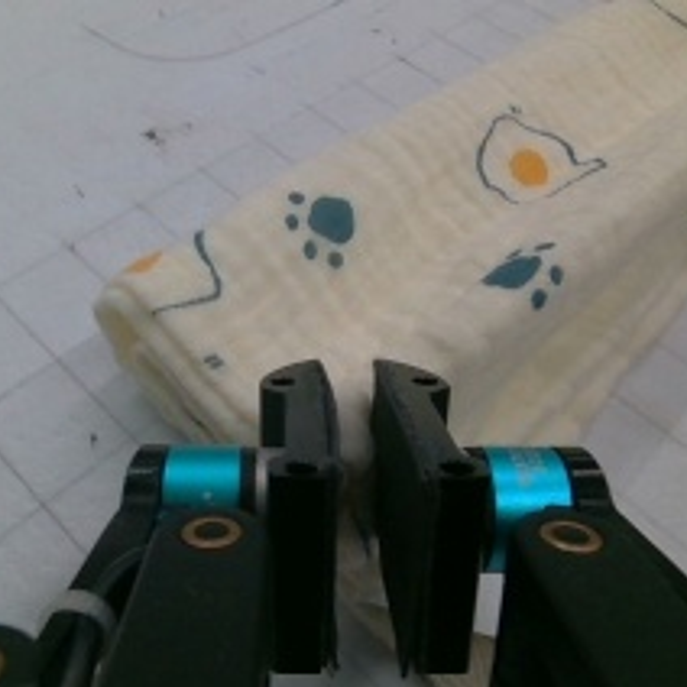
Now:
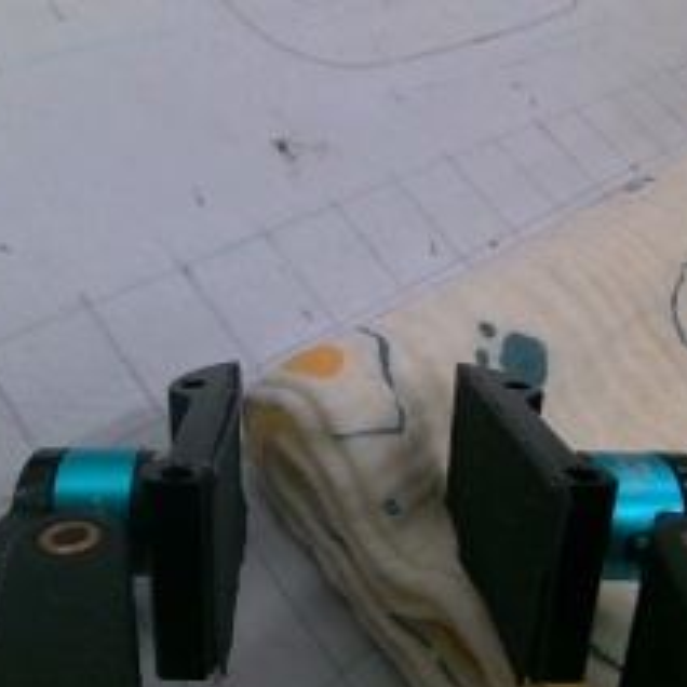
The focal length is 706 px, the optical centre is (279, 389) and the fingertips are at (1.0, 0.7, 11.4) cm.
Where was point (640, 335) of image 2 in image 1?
[445, 187]
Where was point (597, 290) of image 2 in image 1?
[406, 150]
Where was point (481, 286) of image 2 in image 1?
[297, 170]
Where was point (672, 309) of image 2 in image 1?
[477, 159]
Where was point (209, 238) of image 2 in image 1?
[90, 219]
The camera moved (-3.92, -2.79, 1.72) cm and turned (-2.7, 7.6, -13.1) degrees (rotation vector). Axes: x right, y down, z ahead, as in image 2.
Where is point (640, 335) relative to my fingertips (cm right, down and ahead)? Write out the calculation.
In image 1: (445, 187)
Lens distortion: small
Corrected for the turn = (445, 187) rotated by (2.7, -7.6, 13.1) degrees = (395, 189)
Parallax in x = 395 - 640 = -245 px
Pixels from centre = 395 - 279 = 116 px
Depth = (focal length × move right - pixels from centre × move ahead) / parallax = (706 × (-3.92) - 116 × 1.72) / (-245) = (-2767.52 - 199.52) / (-245) = -2967.04 / (-245) = 12.1 cm
Right of the camera = (x - centre x) × depth / focal length = (640 - 279) × 12.1 / 706 = 6.2 cm
Down from the camera = (y - centre y) × depth / focal length = (335 - 389) × 12.1 / 706 = -0.9 cm
Offset = (right, down, depth) - fingertips = (6.2, -0.9, 12.1) - (1.0, 0.7, 11.4) = (5.2, -1.6, 0.7) cm
Between the fingers? no
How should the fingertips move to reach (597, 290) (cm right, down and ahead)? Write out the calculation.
In image 1: (406, 150)
Lens distortion: small
Corrected for the turn = (406, 150) rotated by (2.7, -7.6, 13.1) degrees = (367, 142)
Parallax in x = 367 - 597 = -230 px
Pixels from centre = 367 - 279 = 88 px
Depth = (focal length × move right - pixels from centre × move ahead) / parallax = (706 × (-3.92) - 88 × 1.72) / (-230) = (-2767.52 - 151.36) / (-230) = -2918.88 / (-230) = 12.7 cm
Right of the camera = (x - centre x) × depth / focal length = (597 - 279) × 12.7 / 706 = 5.7 cm
Down from the camera = (y - centre y) × depth / focal length = (290 - 389) × 12.7 / 706 = -1.8 cm
Offset = (right, down, depth) - fingertips = (5.7, -1.8, 12.7) - (1.0, 0.7, 11.4) = (4.7, -2.5, 1.3) cm
Between the fingers? no
